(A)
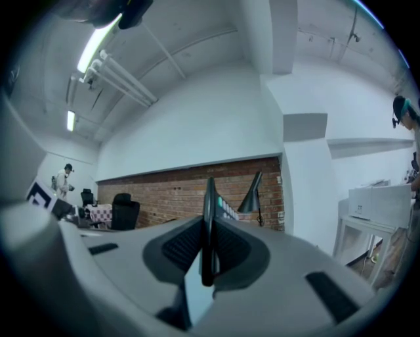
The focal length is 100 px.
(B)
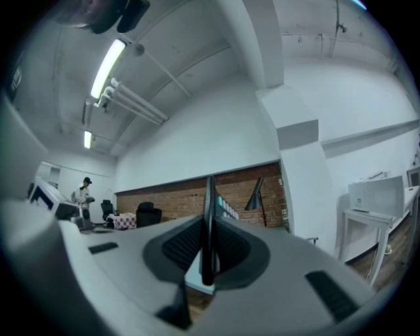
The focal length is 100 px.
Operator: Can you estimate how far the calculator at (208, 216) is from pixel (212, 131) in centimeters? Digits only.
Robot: 124.0
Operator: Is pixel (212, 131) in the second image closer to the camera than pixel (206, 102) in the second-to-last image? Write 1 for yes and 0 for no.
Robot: 0
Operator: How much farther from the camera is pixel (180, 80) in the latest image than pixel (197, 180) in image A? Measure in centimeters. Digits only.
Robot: 35.1
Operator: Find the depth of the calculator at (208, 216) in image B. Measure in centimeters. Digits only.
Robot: 10.1
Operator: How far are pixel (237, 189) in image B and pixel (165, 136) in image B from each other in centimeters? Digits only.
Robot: 159.8
